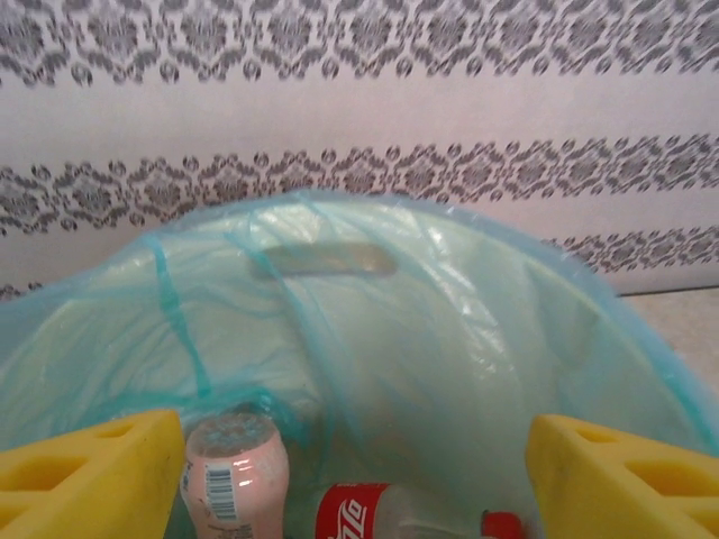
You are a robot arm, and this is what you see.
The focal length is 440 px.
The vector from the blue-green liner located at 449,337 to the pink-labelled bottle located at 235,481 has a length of 15.2 cm.
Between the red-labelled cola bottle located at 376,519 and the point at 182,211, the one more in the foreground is the red-labelled cola bottle located at 376,519.
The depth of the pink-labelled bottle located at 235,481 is 25.9 cm.
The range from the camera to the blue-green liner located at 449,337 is 25.8 cm.
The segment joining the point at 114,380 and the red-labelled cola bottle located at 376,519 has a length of 18.3 cm.
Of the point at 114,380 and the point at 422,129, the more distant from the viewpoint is the point at 422,129.
